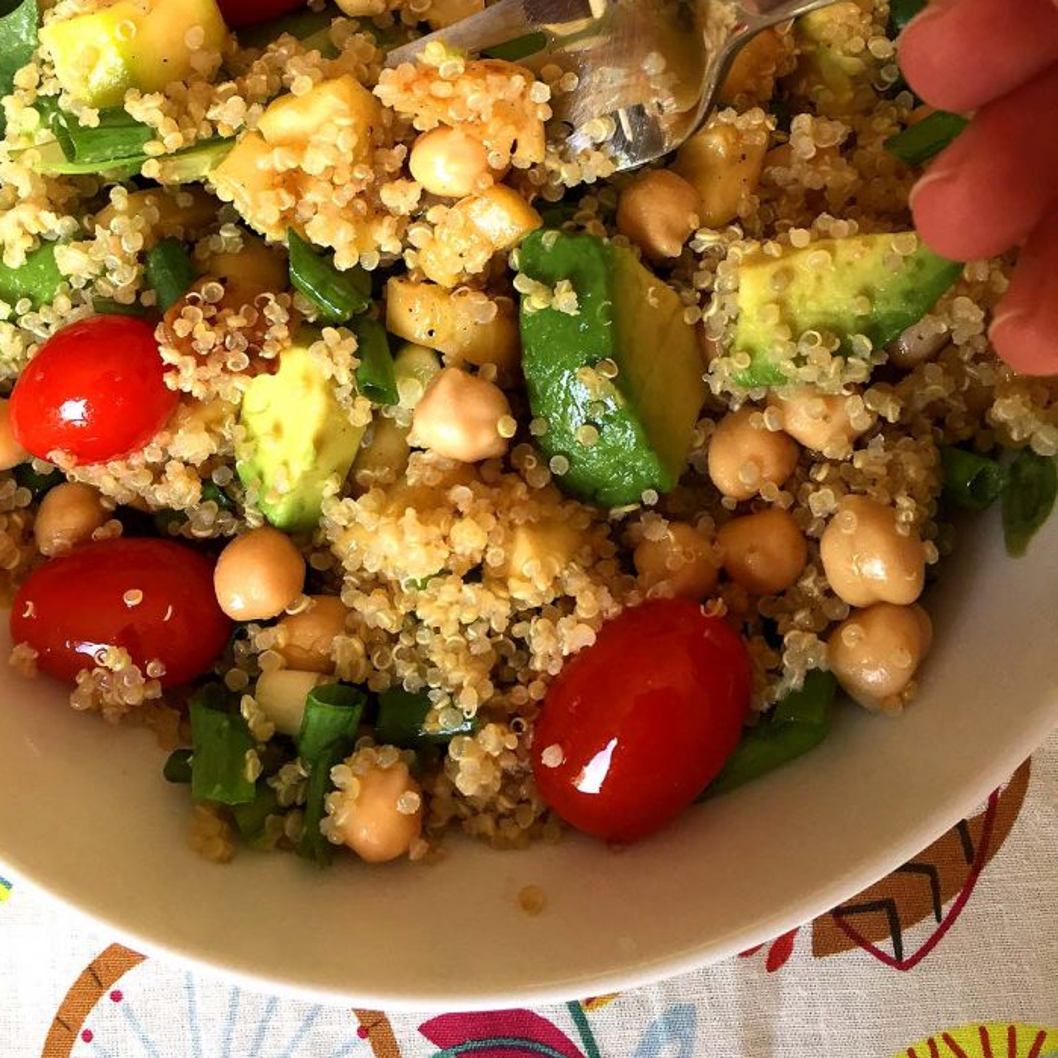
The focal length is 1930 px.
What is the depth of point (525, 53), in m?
0.215
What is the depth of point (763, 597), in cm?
21.0
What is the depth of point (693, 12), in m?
0.210
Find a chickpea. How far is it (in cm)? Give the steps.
Location: (871, 556)
Edges: (839, 510), (907, 604)
Apparent size = √((907 - 839)² + (604 - 510)²) = 116 px
True size ≈ 1.2 cm
Depth = focal length · true size / apparent size = 1930 · 1.2 / 116 = 20.0 cm
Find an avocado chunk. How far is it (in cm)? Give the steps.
Location: (609, 368)
Edges: (575, 233), (637, 503)
Apparent size = √((637 - 575)² + (503 - 233)²) = 277 px
True size ≈ 2.9 cm
Depth = focal length · true size / apparent size = 1930 · 2.9 / 277 = 20.2 cm
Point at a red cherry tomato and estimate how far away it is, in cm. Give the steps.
Location: (642, 719)
Edges: (566, 819), (713, 616)
Apparent size = √((713 - 566)² + (819 - 616)²) = 251 px
True size ≈ 2.6 cm
Depth = focal length · true size / apparent size = 1930 · 2.6 / 251 = 20.0 cm
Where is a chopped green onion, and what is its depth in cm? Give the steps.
Location: (324, 756)
Edges: (308, 860), (338, 681)
Apparent size = √((338 - 308)² + (860 - 681)²) = 181 px
True size ≈ 1.9 cm
Depth = focal length · true size / apparent size = 1930 · 1.9 / 181 = 20.3 cm
